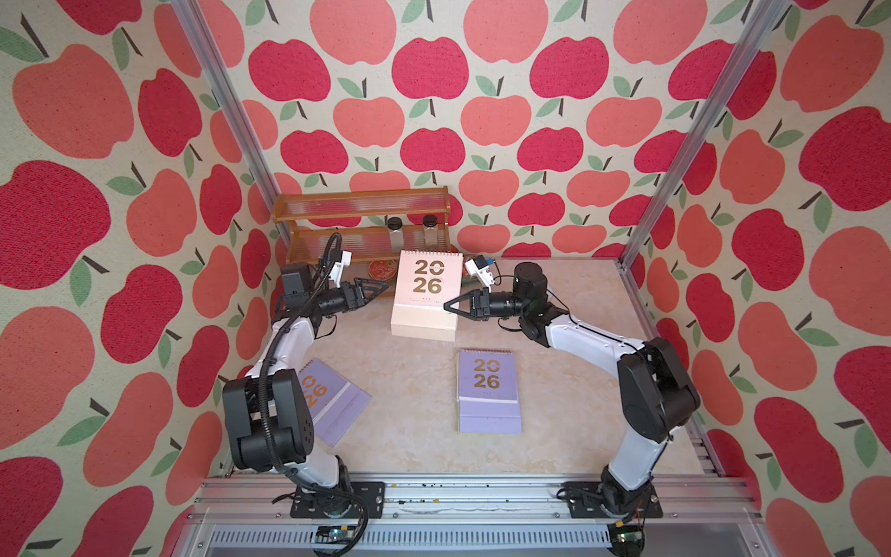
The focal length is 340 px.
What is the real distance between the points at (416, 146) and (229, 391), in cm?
77.3
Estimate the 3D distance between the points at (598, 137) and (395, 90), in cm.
56.3
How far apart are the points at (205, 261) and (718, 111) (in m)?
1.274
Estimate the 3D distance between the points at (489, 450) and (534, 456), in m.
0.106
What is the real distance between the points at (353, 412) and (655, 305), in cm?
98.8
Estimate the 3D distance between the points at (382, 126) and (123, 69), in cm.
51.0
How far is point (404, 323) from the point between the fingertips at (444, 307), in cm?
9.7
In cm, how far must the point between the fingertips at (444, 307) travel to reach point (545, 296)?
22.1
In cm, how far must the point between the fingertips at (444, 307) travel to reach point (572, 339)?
28.6
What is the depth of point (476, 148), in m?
0.968
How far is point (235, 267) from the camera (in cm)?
89.2
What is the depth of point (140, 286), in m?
0.607
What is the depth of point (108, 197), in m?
0.544
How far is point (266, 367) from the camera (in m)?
0.480
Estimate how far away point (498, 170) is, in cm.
101.6
